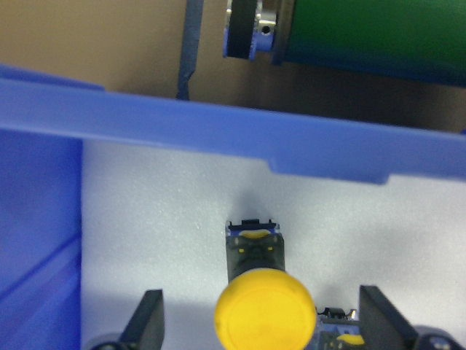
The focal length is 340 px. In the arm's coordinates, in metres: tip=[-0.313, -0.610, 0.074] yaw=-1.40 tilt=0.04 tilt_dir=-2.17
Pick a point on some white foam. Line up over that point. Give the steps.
White foam: at (157, 205)
Spot straight below the gripper: (259, 297)
Offset right in the image ≈ -0.056 m
Offset up in the image ≈ 0.035 m
Image right, in the arm's axes = (cos(yaw), sin(yaw)) = (cos(-1.40), sin(-1.40)) = (0.170, -0.985)
Image up, in the arm's axes = (-sin(yaw), cos(yaw)) = (0.985, 0.170)
Move = offset right * image right + offset up * image up = -0.056 * (0.170, -0.985) + 0.035 * (0.985, 0.170) = (0.025, 0.061) m
New position = tip + move = (-0.313, -0.610) + (0.025, 0.061) = (-0.288, -0.549) m
Length of the move = sqrt(0.025^2 + 0.061^2) = 0.066 m
Lined up already (within 0.02 m)? 0.066 >= 0.02, so no
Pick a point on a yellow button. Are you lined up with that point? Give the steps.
Yellow button: at (266, 309)
Spot straight below the gripper: (259, 297)
Offset right in the image ≈ -0.001 m
Offset up in the image ≈ 0.013 m (as if seen from straight overhead; perspective puts the point's pixel below the landing spot)
Image right, in the arm's axes = (cos(yaw), sin(yaw)) = (cos(-1.40), sin(-1.40)) = (0.170, -0.985)
Image up, in the arm's axes = (-sin(yaw), cos(yaw)) = (0.985, 0.170)
Move = offset right * image right + offset up * image up = -0.001 * (0.170, -0.985) + 0.013 * (0.985, 0.170) = (0.013, 0.003) m
New position = tip + move = (-0.313, -0.610) + (0.013, 0.003) = (-0.300, -0.607) m
Length of the move = sqrt(0.013^2 + 0.003^2) = 0.013 m
Lined up (within 0.02 m)? 0.013 < 0.02, so yes
